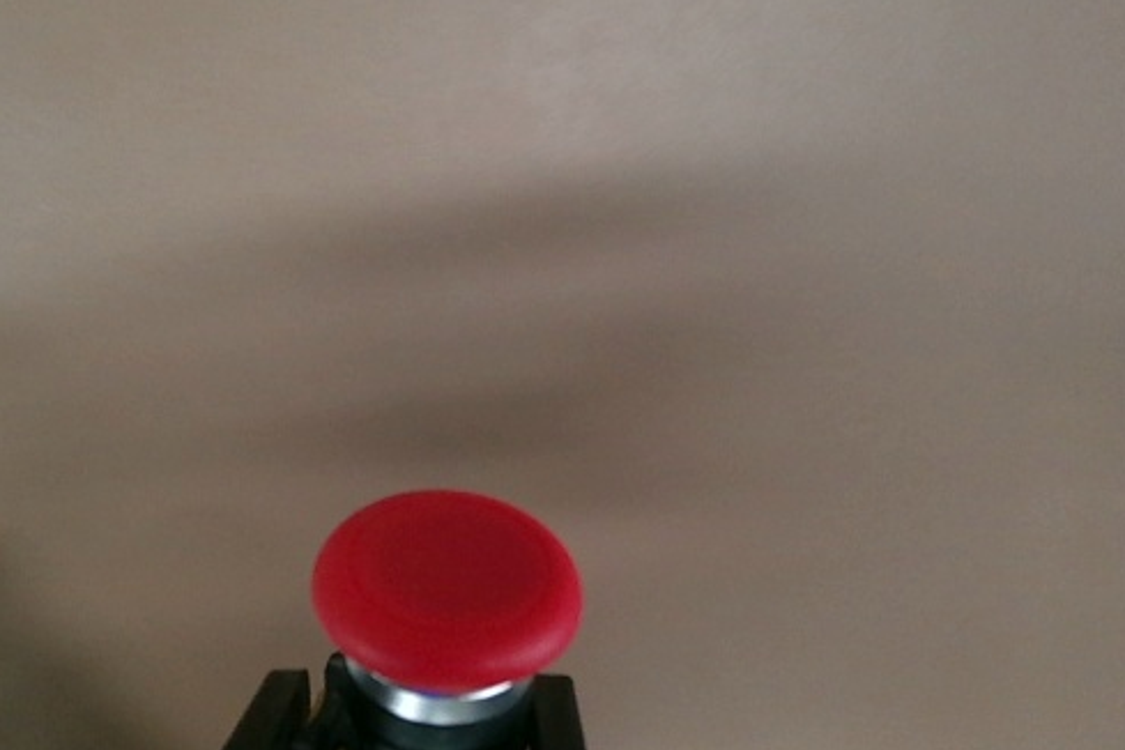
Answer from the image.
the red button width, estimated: 3.8 centimeters.
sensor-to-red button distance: 12.6 centimeters.
